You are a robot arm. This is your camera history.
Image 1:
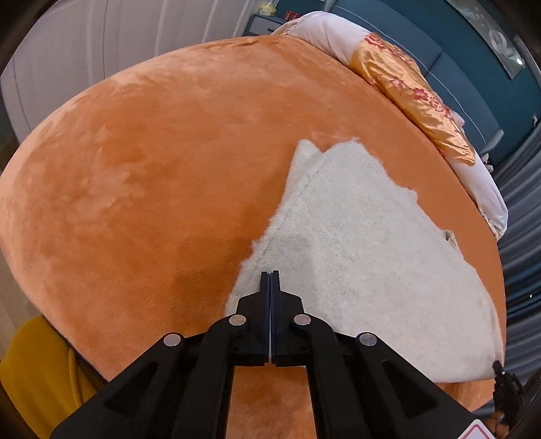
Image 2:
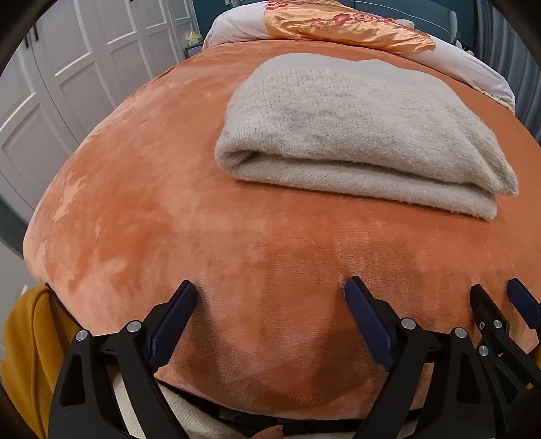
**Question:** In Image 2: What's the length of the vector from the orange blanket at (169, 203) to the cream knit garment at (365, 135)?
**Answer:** 147 mm

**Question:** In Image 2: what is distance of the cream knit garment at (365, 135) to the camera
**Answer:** 106 mm

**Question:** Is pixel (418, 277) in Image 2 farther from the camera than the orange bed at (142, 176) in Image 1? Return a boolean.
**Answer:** False

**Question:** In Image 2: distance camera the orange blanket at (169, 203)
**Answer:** 149 mm

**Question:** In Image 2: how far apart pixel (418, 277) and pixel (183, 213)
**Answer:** 164 mm

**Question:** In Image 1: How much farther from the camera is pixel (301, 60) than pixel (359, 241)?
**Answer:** 252 mm

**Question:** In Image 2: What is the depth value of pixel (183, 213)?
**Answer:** 143 mm

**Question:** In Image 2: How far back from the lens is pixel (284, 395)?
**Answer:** 80 mm

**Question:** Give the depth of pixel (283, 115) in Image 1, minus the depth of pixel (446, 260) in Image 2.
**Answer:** 159 mm

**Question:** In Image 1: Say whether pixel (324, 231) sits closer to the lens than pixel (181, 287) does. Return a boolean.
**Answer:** False

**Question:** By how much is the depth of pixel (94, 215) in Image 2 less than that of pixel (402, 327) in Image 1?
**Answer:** 26 mm

